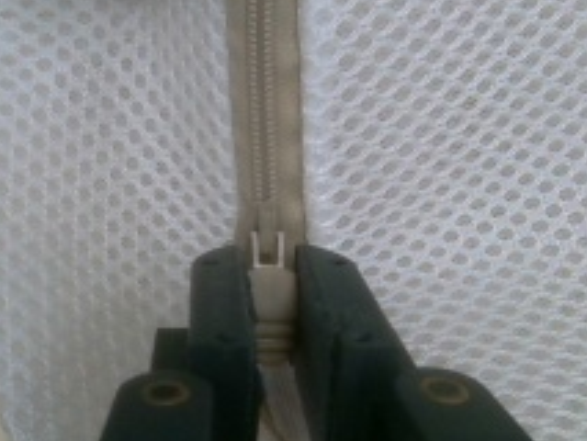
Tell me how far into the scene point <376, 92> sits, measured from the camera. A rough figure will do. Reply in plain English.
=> Roughly 131mm.
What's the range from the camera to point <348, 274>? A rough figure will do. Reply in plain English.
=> Close to 90mm.
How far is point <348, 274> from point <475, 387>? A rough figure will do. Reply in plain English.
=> 26mm
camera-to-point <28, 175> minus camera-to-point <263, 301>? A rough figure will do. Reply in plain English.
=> Roughly 28mm farther from the camera.
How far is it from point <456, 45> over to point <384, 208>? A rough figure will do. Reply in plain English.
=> It comes to 38mm.
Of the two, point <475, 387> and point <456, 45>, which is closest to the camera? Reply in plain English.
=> Point <475, 387> is nearer.
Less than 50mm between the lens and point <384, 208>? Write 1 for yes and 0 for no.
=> 0
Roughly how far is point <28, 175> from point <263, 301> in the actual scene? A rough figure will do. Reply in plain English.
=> I get 63mm.
